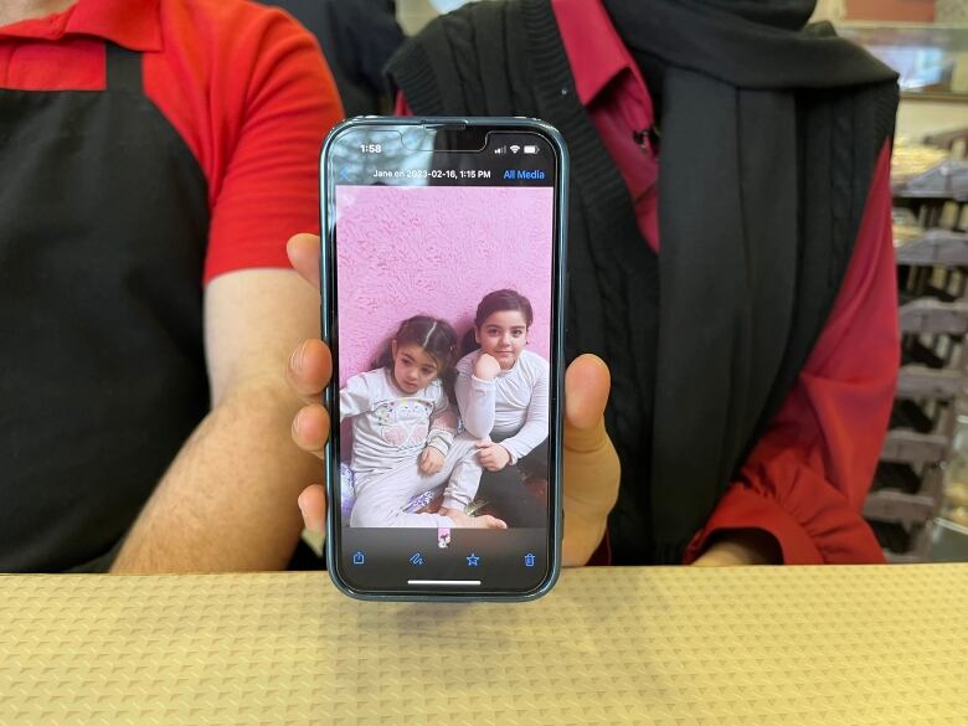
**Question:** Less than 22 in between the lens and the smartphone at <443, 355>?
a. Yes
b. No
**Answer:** a

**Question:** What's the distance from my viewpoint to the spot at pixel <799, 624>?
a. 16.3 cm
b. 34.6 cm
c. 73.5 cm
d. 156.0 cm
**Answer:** b

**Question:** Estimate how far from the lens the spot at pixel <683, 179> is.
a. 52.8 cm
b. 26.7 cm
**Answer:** a

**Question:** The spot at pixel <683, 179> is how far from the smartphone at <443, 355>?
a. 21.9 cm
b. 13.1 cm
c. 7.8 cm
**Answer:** a

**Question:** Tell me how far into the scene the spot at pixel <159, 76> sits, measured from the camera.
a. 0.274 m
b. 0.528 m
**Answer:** b

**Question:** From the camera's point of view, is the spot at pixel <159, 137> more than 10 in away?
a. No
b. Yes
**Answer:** b

